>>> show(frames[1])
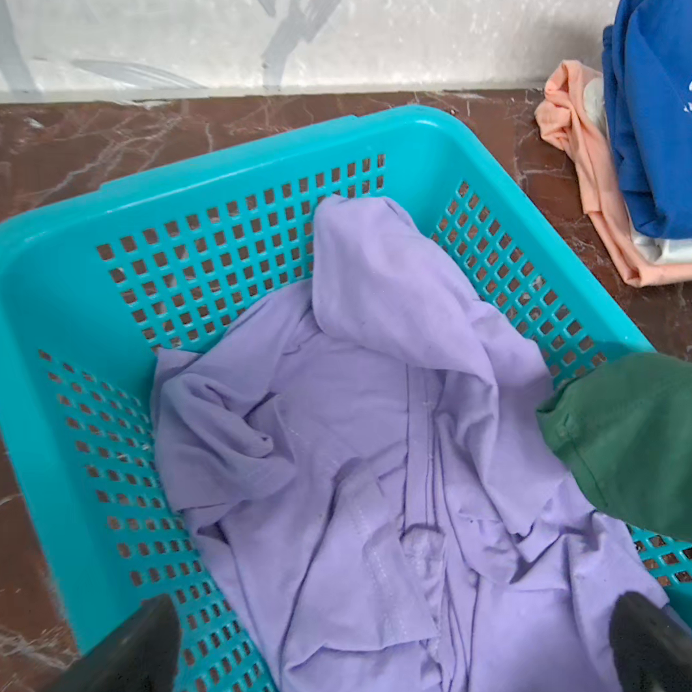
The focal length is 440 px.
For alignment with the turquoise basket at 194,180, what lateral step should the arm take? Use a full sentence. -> The left/right gap between the gripper fingers and the turquoise basket at 194,180 measures 0.095 metres to the left.
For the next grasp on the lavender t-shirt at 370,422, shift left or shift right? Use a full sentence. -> The lavender t-shirt at 370,422 is positioned to the gripper's left.
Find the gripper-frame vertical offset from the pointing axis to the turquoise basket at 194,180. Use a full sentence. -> In the gripper frame, the vertical correction needed to align with the turquoise basket at 194,180 is 0.069 metres up.
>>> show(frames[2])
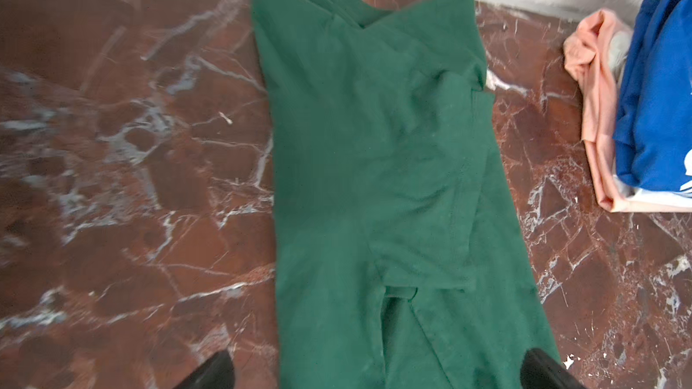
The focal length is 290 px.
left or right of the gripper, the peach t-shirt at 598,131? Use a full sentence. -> To line up with the peach t-shirt at 598,131, the gripper must shift right.
